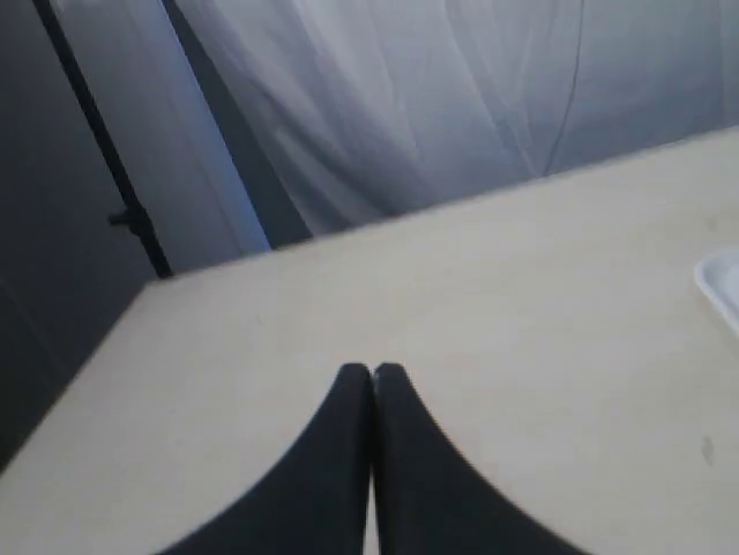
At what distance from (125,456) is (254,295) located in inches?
8.91

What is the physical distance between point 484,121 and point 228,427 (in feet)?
1.758

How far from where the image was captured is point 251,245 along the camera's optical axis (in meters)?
1.063

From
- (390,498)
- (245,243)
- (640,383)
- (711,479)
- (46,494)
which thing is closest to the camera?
(390,498)

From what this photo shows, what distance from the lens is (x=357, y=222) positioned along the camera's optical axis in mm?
950

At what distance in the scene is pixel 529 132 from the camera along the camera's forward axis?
2.580ft

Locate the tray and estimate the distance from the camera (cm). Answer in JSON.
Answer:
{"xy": [724, 281], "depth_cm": 42.6}

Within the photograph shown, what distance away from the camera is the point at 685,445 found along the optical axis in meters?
0.325

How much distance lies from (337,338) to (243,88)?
0.511 meters

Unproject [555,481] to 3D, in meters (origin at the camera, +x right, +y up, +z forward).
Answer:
(0.108, -0.132, 0.329)

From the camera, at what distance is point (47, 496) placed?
45.0 cm

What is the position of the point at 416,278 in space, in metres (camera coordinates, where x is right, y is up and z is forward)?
(0.049, -0.026, 0.571)

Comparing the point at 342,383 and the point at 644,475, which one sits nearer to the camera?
the point at 342,383

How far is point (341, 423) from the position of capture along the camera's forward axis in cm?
9.0

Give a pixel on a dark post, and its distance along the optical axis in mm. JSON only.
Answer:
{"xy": [114, 167], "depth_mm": 808}

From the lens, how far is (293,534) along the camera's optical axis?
61mm

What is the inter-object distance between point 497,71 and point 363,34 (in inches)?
7.24

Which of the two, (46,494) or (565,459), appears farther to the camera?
(46,494)

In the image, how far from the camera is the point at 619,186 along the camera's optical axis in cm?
61.2
